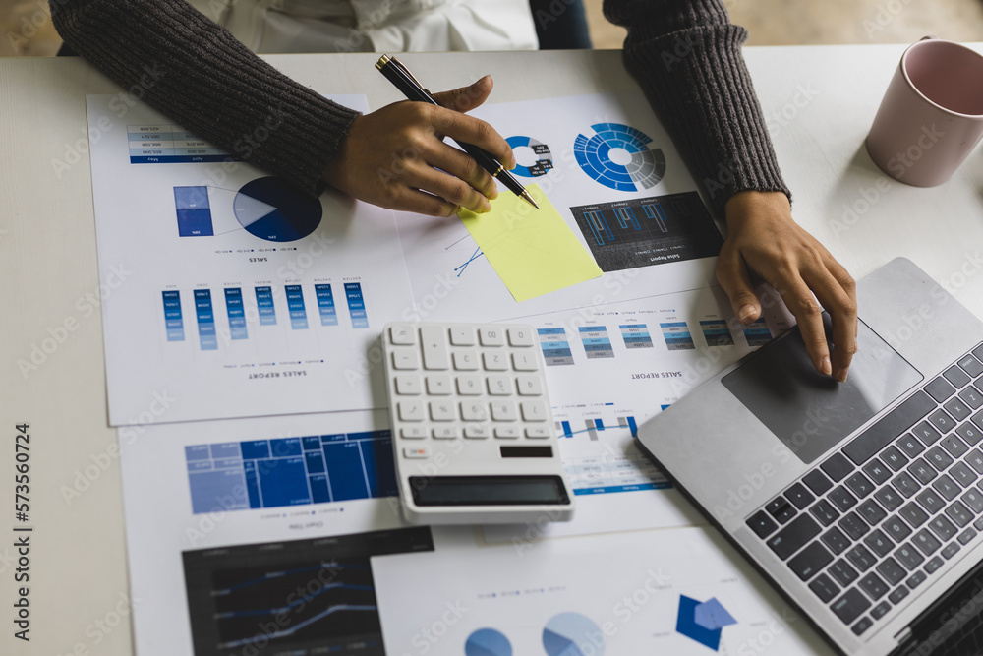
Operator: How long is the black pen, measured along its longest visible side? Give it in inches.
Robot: 5.8 inches
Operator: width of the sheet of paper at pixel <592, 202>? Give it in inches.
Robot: 8.2 inches
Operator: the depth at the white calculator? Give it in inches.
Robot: 26.4 inches
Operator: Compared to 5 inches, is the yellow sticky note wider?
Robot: No
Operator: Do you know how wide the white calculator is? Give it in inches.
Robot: 4.9 inches
